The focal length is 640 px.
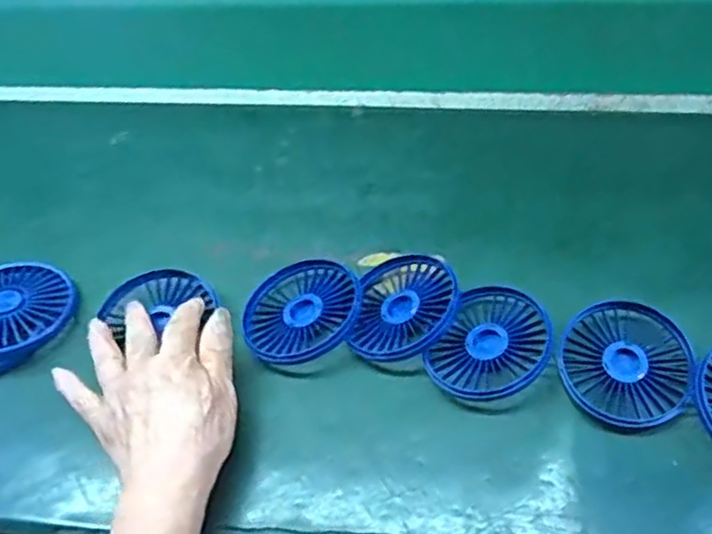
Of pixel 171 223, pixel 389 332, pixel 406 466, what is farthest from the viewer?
pixel 171 223

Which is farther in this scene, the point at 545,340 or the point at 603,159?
the point at 603,159

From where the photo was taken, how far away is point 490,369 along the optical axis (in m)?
0.412

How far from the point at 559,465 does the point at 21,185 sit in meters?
0.552

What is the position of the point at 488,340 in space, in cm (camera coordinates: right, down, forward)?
(9.0, 5.0, 42.5)

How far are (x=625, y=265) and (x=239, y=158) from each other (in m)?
0.354

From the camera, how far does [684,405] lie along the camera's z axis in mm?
374

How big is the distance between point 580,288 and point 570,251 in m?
0.035

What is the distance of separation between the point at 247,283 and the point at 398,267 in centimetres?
12.0

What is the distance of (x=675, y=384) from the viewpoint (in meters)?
0.381

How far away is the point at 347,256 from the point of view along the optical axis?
1.693ft

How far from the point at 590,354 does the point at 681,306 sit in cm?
9.0

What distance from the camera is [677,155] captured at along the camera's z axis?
503 mm

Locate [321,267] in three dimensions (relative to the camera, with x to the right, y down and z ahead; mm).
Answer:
(-24, 1, 493)

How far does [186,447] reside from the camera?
386 mm

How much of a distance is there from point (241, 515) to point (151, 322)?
0.155 metres

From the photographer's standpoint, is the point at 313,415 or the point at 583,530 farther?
the point at 313,415

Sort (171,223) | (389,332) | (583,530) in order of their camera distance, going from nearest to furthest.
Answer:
(583,530)
(389,332)
(171,223)

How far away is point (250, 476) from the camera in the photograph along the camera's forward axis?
0.419 metres

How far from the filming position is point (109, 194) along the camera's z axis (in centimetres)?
63.1

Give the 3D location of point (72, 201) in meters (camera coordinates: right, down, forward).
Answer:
(-0.253, -0.060, 0.637)

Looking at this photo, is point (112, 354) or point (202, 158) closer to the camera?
point (112, 354)

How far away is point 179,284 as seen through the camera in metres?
0.515
